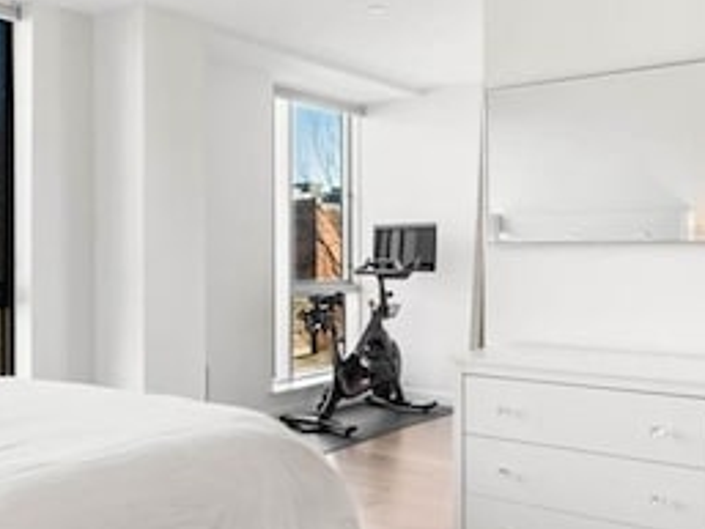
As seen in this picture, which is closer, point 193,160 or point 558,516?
point 558,516

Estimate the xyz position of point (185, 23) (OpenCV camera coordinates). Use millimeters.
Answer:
(-892, -1273, 4357)

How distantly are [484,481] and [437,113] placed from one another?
4050 mm

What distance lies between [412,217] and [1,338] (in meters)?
3.34

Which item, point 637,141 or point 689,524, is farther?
point 637,141

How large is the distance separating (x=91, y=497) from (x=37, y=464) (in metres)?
0.16

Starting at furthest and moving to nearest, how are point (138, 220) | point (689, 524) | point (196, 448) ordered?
point (138, 220) > point (689, 524) > point (196, 448)

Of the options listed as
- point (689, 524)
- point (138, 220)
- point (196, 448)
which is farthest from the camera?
point (138, 220)

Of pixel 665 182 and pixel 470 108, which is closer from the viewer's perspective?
pixel 665 182

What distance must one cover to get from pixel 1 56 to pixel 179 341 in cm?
170

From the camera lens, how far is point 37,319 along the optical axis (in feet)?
13.2

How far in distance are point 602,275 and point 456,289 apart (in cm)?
325

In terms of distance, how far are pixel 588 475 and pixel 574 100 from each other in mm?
1335

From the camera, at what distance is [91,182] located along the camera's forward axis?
4.30m

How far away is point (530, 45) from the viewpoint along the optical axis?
10.4 ft

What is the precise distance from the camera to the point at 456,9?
4.32m

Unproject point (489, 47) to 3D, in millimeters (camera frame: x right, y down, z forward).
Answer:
(518, -830, 3239)

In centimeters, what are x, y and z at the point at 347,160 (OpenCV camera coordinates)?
(-6, -84, 672)

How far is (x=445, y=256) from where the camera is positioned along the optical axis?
20.7 feet

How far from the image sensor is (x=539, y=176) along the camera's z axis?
313cm

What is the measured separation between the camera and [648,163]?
2916 mm

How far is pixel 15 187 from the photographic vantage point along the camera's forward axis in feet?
13.4

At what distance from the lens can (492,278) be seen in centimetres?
326
